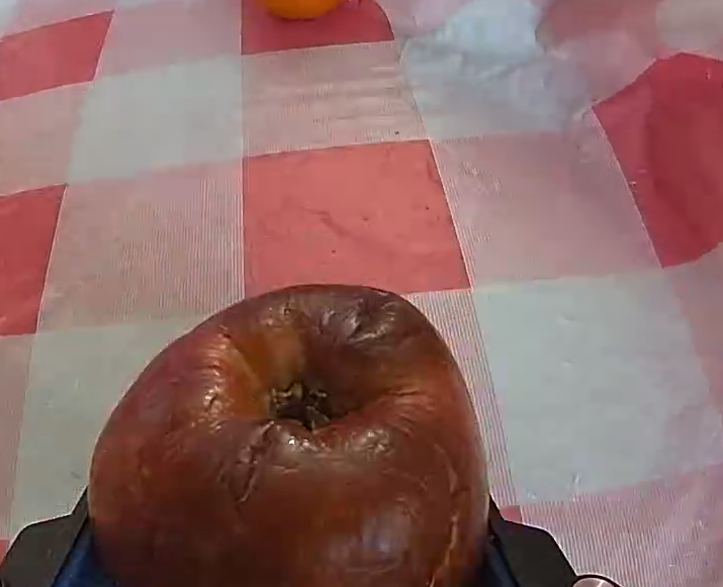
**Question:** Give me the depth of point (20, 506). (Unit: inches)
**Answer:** 4.8

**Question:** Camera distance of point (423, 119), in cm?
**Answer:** 19.2

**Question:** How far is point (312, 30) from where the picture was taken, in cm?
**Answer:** 22.2

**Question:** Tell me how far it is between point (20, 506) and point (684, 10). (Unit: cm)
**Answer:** 19.7

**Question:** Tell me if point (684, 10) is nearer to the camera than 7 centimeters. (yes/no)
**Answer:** no

